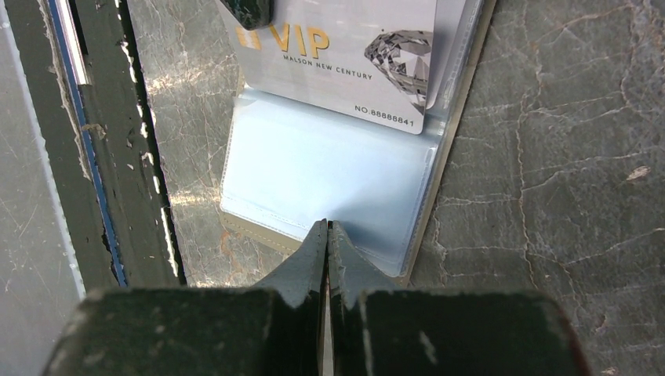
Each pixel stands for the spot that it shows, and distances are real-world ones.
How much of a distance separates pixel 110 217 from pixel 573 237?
0.892 ft

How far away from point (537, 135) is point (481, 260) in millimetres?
51

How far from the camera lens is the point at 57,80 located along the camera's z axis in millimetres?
227

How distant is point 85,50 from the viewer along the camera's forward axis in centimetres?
21.5

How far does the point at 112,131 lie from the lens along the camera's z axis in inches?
8.66

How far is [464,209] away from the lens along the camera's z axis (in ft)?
0.44

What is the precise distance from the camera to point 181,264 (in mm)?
217

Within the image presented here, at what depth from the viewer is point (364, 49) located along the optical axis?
11.4 cm

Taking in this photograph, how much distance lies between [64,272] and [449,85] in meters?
0.33

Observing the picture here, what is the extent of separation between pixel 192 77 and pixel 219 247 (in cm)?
9.6

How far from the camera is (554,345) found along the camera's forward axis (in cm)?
3.0

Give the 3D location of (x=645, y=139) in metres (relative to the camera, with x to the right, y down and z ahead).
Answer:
(0.098, -0.015, 0.105)

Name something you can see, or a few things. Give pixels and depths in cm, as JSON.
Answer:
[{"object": "credit card", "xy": [346, 63], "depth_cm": 12.2}]

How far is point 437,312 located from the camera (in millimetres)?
32

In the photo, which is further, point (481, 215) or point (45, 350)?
point (45, 350)

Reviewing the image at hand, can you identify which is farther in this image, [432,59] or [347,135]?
[347,135]

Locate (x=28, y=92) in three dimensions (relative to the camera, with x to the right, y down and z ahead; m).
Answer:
(-0.223, -0.072, 0.248)

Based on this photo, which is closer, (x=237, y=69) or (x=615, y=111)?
(x=615, y=111)
